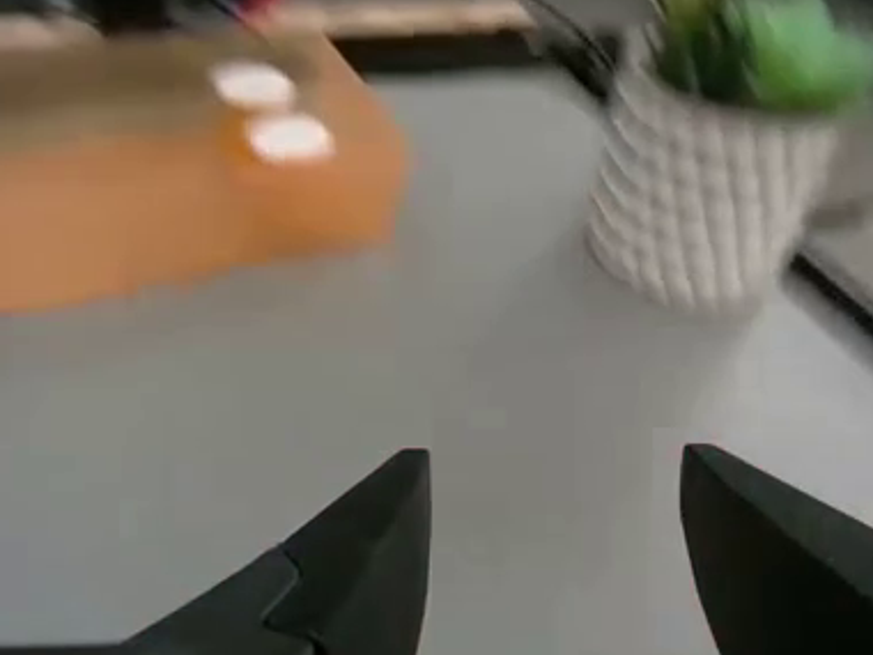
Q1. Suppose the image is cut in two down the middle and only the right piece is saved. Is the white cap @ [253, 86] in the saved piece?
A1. no

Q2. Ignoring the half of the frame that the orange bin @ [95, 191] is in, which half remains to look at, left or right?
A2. right

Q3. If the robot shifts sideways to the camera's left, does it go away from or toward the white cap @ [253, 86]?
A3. toward

